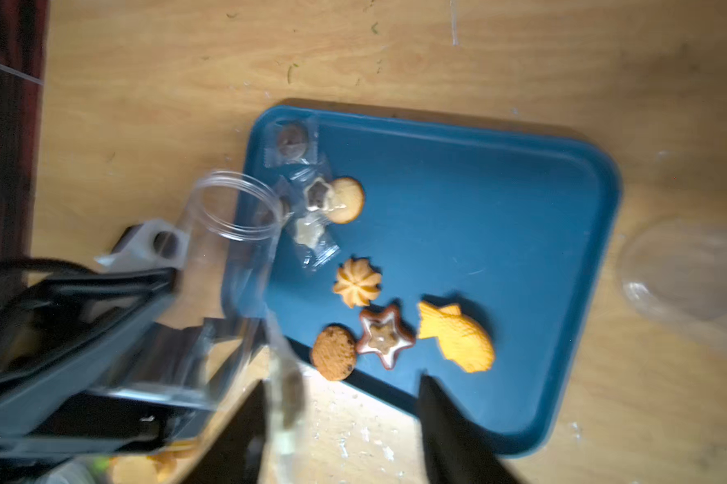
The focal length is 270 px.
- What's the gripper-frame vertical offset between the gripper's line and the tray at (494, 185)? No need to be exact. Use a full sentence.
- In the wrist view, the vertical jog that puts the tool tip in line with the tray at (494, 185) is 3 cm up.
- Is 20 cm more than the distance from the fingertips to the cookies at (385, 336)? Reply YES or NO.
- YES
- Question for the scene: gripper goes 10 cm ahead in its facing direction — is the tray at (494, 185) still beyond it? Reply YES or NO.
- YES
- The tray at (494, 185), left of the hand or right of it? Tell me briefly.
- The tray at (494, 185) is positioned to the gripper's right.
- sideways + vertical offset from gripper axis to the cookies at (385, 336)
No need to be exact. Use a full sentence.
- It's 4 cm right and 8 cm down in the gripper's frame.
